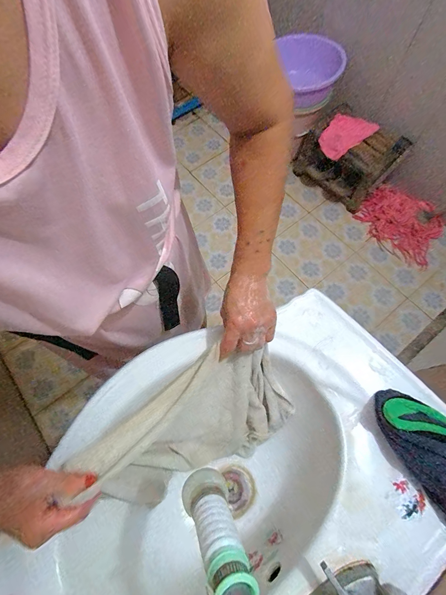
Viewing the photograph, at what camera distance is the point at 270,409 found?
471 mm

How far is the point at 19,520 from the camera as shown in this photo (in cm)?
27.5

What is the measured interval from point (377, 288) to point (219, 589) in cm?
133.2

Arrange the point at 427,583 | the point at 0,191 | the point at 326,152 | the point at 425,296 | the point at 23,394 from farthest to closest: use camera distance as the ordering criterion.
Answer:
the point at 326,152 → the point at 425,296 → the point at 23,394 → the point at 427,583 → the point at 0,191

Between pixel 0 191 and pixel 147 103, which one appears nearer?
pixel 0 191

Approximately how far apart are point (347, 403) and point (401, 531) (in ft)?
0.469

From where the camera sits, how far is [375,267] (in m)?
1.334

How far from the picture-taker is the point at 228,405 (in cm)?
46.6

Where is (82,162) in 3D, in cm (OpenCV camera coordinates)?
(-9.4, -9.1, 19.8)

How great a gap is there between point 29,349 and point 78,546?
354mm

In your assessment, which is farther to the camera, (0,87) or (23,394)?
(23,394)

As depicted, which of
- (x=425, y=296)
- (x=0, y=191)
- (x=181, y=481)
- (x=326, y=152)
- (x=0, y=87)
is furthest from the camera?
(x=326, y=152)

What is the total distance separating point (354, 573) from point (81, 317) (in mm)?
402

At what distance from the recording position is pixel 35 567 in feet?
1.155

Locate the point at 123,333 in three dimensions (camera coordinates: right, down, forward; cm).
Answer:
(-15.0, 5.4, 44.7)

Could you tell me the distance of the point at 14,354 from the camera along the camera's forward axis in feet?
1.832

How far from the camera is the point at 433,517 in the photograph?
0.338 metres

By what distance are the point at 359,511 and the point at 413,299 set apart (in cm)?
113.7

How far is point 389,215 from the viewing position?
54.47 inches

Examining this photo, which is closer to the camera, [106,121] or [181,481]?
[106,121]

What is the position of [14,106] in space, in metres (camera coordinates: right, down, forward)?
(-0.112, -0.103, 0.158)

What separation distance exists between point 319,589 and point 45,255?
43.2 centimetres

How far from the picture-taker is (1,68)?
14.4cm
